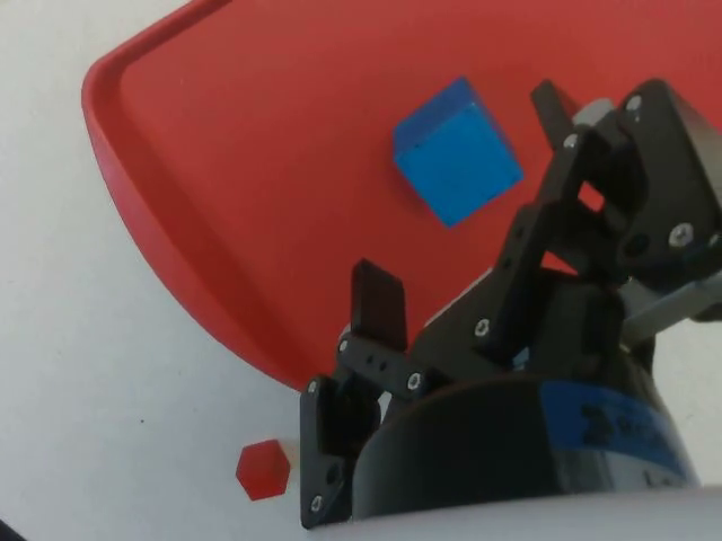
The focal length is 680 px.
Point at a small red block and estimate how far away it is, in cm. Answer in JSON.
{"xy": [261, 469], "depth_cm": 50.9}
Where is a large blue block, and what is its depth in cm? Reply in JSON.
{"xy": [456, 151], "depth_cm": 34.9}
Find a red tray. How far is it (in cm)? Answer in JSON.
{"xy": [261, 170], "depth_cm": 40.8}
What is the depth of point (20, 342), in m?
0.488
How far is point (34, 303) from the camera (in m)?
0.470
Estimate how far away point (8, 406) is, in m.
0.520
